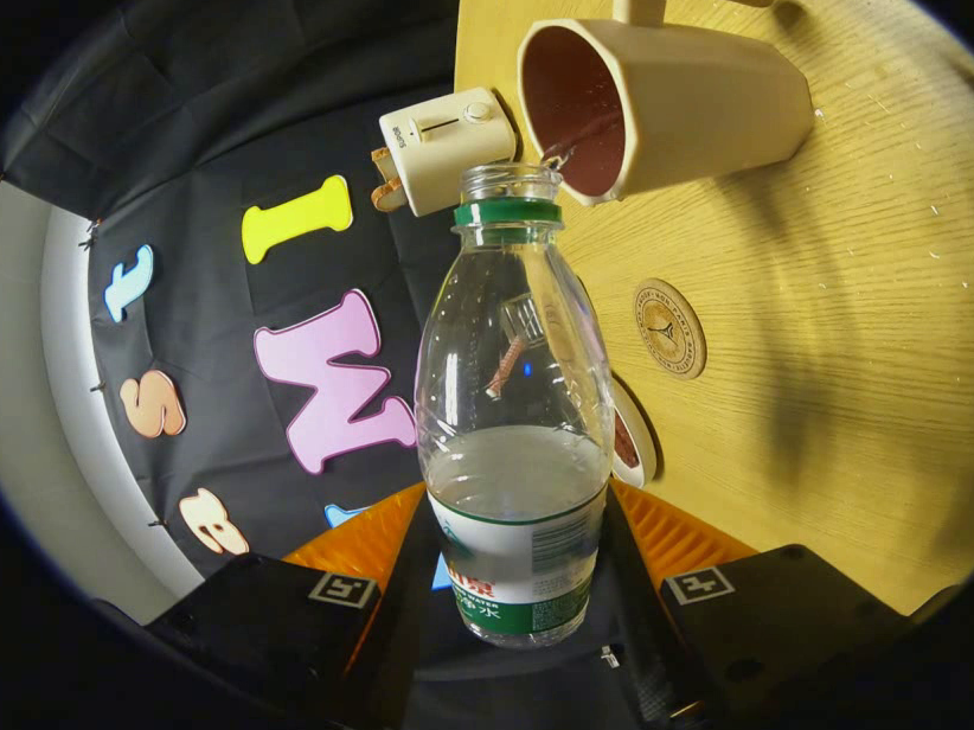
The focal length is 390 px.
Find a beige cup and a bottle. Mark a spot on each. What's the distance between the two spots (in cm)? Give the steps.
Beige cup: at (674, 100), depth ~ 9.1 cm
Bottle: at (511, 380), depth ~ 9.8 cm
Difference across the image ~ 10.5 cm
Depth difference = 9.8 - 9.1 = 0.7 cm
Straight-line distance = sqrt(difference across the image**2 + depth difference**2) = sqrt(10.5**2 + 0.7**2) = 10.5 cm
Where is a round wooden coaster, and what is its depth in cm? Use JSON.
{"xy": [670, 327], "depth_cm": 30.8}
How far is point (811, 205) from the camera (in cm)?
13.7
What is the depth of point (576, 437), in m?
0.102
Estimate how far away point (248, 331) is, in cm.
69.5
